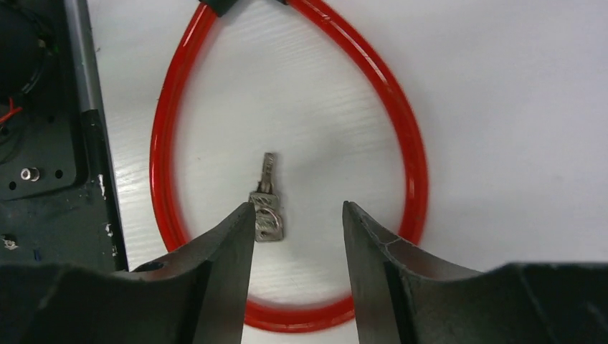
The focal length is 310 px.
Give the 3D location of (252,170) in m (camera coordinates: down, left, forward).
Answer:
(-0.002, 0.032, 0.196)

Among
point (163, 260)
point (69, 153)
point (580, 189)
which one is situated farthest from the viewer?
point (69, 153)

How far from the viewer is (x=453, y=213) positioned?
17.3 cm

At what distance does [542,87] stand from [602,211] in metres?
0.071

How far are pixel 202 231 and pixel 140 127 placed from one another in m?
0.085

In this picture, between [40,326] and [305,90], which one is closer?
[40,326]

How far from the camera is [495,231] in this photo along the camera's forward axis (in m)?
0.169

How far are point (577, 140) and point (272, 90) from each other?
171 mm

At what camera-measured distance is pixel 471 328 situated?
43 millimetres

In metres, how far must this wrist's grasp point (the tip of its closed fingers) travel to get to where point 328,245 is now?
0.048

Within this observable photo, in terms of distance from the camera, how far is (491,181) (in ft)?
0.557

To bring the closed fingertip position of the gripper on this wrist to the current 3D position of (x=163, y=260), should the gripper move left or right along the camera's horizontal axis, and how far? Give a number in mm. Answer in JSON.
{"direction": "left", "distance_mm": 35}

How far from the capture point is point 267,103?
0.642ft

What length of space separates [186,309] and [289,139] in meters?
0.141

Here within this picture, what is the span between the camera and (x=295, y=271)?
18.9 cm

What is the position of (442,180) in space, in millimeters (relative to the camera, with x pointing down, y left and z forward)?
(4, -79, 175)

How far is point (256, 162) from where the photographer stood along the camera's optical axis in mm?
196

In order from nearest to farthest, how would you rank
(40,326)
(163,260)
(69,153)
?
(40,326) → (163,260) → (69,153)

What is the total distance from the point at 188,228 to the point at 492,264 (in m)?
0.183

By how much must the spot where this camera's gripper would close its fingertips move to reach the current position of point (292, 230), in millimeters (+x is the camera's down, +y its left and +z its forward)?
(18, 4, 41)

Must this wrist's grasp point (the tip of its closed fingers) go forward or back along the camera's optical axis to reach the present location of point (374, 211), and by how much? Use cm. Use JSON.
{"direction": "forward", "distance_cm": 3.2}

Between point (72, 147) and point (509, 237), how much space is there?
0.278 meters

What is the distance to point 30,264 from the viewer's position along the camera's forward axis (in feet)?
0.729

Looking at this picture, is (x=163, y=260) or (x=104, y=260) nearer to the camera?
(x=163, y=260)

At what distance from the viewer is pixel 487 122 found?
171 millimetres

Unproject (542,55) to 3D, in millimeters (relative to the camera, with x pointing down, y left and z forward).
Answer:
(-64, -130, 167)

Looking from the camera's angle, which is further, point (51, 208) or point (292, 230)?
point (51, 208)
